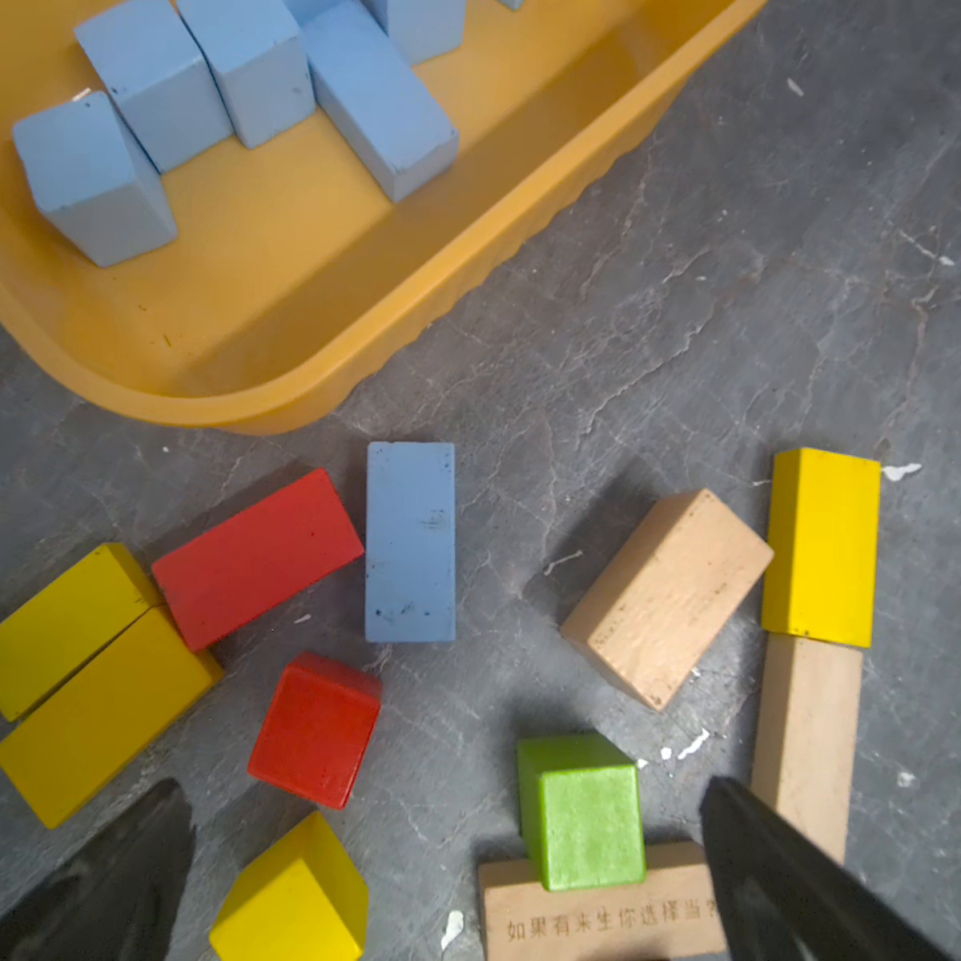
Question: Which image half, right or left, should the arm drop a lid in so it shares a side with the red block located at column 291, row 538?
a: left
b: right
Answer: a

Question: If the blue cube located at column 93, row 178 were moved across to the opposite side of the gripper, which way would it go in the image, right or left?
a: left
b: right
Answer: b

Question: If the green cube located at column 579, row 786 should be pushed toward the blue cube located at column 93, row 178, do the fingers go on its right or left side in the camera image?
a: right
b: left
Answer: a

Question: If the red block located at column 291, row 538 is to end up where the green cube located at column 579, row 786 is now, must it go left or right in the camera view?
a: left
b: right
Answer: b

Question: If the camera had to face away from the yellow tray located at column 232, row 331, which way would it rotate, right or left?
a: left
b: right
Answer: b

